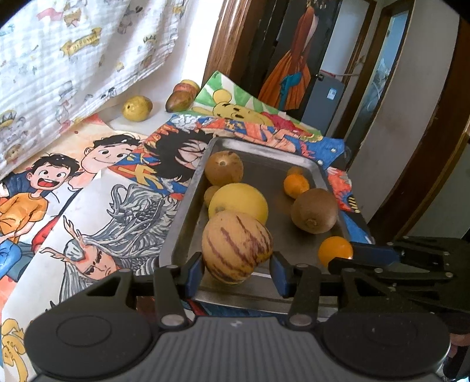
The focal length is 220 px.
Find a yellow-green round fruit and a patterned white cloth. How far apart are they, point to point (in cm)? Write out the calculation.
Yellow-green round fruit: pixel (243, 198), depth ≈ 20.0 cm
Patterned white cloth: pixel (106, 48), depth ≈ 22.7 cm
Gap across the image ≈ 31.5 cm
Depth gap = 22.7 - 20.0 = 2.7 cm
Straight-line distance = √(gap across the image² + depth gap²) = √(31.5² + 2.7²) = 31.6 cm
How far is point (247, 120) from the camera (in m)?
0.534
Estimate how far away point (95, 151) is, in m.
0.277
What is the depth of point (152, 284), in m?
0.089
